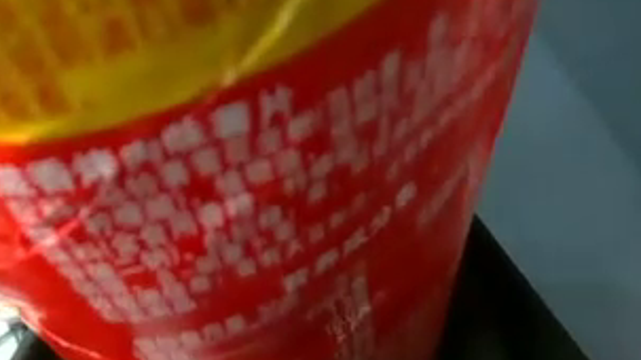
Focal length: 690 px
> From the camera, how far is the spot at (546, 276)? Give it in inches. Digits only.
7.9
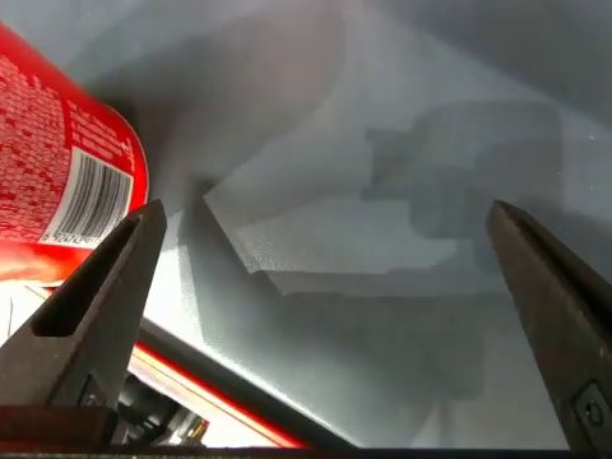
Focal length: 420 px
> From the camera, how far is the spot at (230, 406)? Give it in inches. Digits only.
5.8
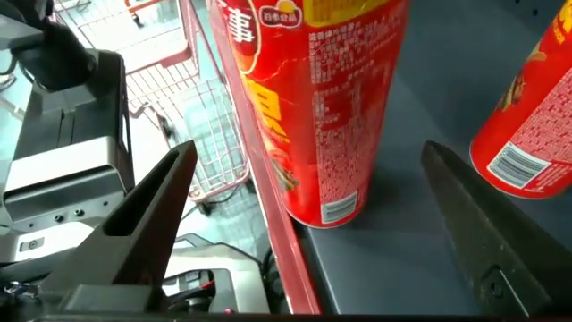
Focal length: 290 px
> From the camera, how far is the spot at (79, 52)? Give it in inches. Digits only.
17.7
